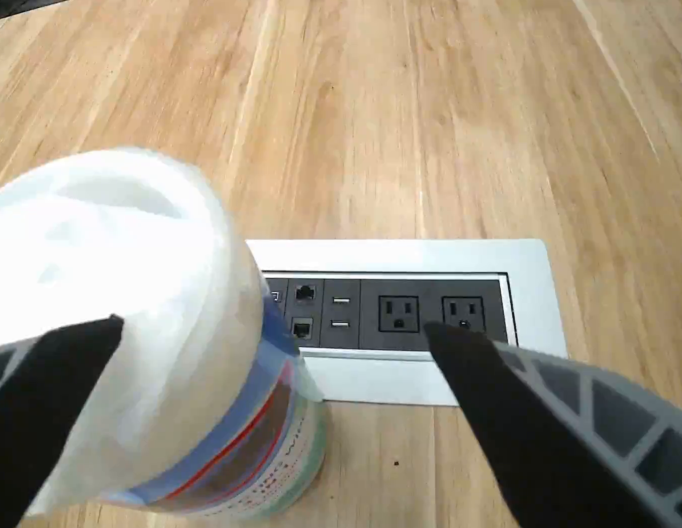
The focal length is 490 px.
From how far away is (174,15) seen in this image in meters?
0.582

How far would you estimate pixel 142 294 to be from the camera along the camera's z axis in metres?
0.122

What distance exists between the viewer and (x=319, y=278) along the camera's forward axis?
364mm

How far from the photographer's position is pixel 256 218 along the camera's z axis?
15.71 inches

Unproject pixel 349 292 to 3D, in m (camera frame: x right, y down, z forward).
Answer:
(0.007, 0.021, 0.357)

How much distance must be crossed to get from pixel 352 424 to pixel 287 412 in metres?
0.132

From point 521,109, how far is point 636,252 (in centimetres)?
16.0

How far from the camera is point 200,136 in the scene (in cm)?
45.7

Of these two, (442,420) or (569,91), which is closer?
(442,420)

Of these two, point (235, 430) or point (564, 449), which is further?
point (235, 430)

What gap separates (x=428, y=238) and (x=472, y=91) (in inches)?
6.67

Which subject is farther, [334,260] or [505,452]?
[334,260]

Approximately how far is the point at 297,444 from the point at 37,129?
1.577 feet

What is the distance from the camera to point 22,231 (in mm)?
135

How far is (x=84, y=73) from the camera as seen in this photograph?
53.8 cm

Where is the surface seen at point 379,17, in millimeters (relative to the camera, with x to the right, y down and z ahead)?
(49, -276, 526)

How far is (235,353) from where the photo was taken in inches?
5.25
